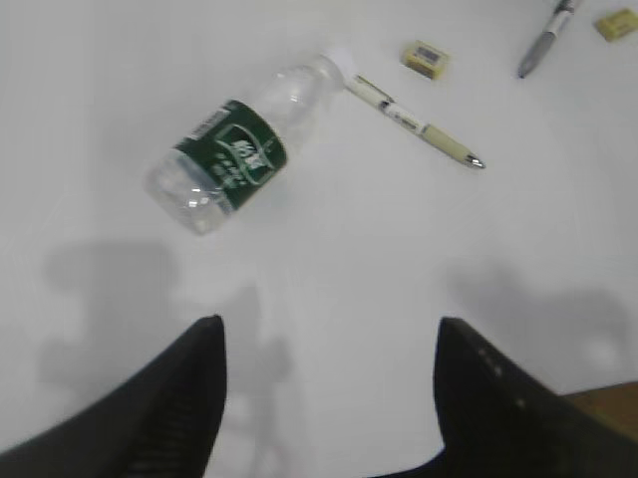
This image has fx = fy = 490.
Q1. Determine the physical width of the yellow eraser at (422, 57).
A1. about 2.2 cm

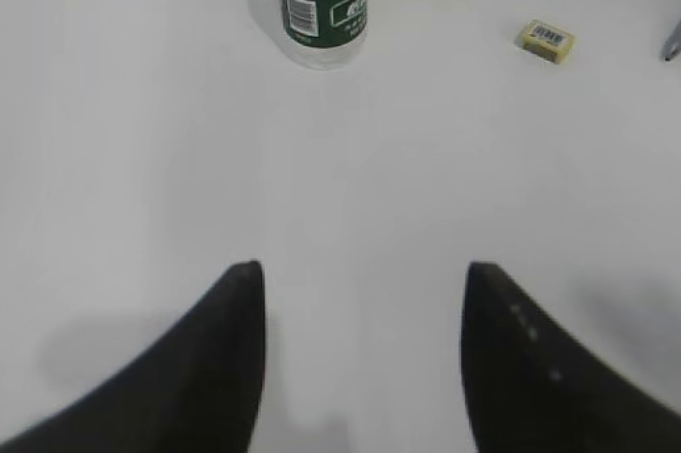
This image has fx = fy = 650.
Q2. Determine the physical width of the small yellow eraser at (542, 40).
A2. about 2.4 cm

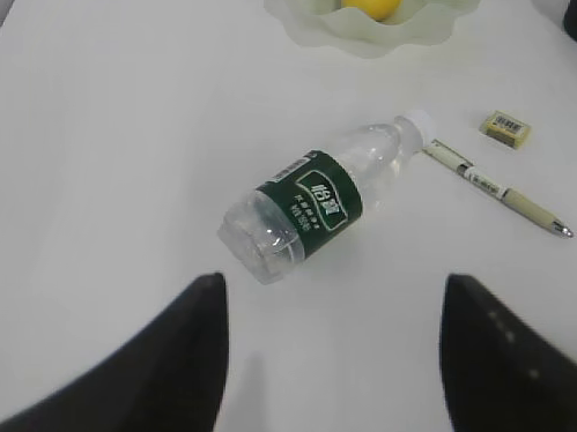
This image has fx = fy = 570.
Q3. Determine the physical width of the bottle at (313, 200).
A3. about 5.6 cm

